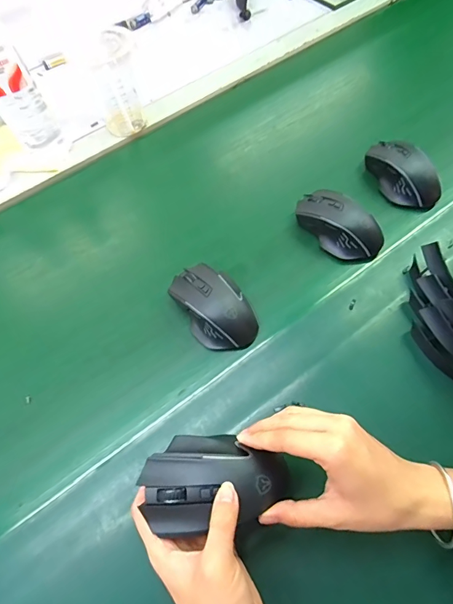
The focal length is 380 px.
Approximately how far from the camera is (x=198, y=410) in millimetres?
396

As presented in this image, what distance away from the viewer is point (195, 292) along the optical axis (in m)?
0.429

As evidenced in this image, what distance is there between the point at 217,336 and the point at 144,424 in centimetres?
12.1

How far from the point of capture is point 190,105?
2.105 ft

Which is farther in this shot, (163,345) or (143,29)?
(143,29)

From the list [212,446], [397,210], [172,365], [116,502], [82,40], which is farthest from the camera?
[82,40]

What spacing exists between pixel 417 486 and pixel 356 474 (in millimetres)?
54

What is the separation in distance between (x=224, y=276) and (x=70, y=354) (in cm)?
21.0

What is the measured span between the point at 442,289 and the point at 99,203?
594 mm

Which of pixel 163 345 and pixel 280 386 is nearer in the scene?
pixel 280 386

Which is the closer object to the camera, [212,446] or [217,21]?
[212,446]

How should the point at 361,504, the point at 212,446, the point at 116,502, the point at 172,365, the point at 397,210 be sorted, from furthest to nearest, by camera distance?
1. the point at 397,210
2. the point at 172,365
3. the point at 116,502
4. the point at 212,446
5. the point at 361,504

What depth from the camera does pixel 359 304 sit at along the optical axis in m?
0.438

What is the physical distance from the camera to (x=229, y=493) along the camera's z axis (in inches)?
10.93

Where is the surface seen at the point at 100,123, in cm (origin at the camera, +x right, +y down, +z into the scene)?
(-20.5, -29.1, 62.4)

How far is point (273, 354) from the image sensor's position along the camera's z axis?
42.3 cm

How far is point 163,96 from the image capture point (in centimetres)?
65.3

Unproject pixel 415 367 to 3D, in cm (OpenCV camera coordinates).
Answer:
(20.2, 7.1, 40.5)

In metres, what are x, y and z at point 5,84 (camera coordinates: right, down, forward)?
(-0.280, -0.275, 0.487)

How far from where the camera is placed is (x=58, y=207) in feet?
2.304

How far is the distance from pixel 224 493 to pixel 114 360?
0.229m

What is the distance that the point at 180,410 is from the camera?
39.6 centimetres

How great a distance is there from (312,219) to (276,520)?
0.336 meters
